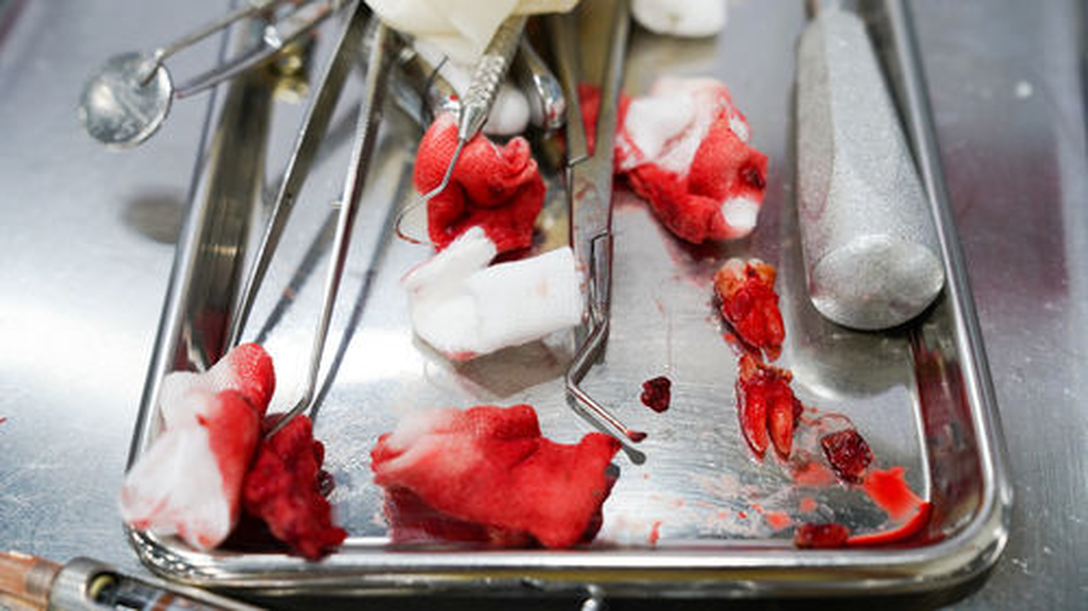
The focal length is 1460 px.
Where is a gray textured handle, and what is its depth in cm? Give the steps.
Position in the image: (490, 77)
Edge pixels: (462, 138), (516, 16)
Apparent size = √((516 - 462)² + (138 - 16)²) = 133 px
Real size ≈ 3.2 cm
Distance from the camera = focal length · real size / apparent size = 1460 · 3.2 / 133 = 35.1 cm
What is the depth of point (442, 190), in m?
0.347
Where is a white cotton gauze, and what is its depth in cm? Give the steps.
Position in the image: (490, 298)
Edge pixels: (410, 303), (579, 292)
Apparent size = √((579 - 410)² + (303 - 292)²) = 169 px
Real size ≈ 3.9 cm
Distance from the camera = focal length · real size / apparent size = 1460 · 3.9 / 169 = 33.7 cm
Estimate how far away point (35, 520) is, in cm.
32.5
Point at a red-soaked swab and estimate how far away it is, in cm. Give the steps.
Position in the image: (499, 470)
Edge pixels: (375, 446), (606, 494)
Apparent size = √((606 - 375)² + (494 - 446)²) = 236 px
Real size ≈ 5.0 cm
Distance from the camera = focal length · real size / apparent size = 1460 · 5.0 / 236 = 30.9 cm
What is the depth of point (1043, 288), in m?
0.362
